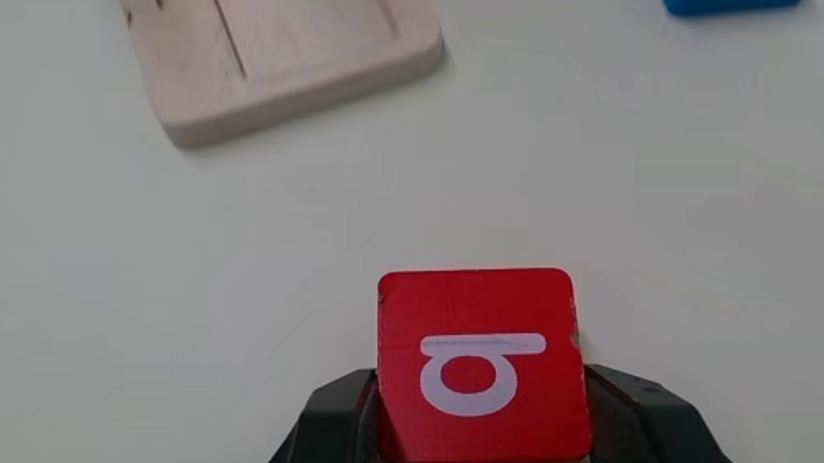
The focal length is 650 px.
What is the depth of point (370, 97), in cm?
14.0
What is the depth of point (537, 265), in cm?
12.5
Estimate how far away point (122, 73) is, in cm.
14.1
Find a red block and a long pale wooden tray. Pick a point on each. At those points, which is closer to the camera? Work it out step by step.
Red block: pixel (483, 394), depth ~ 9.4 cm
Long pale wooden tray: pixel (256, 28), depth ~ 14.0 cm
Depths: 9.4 < 14.0
Closer to the camera: red block
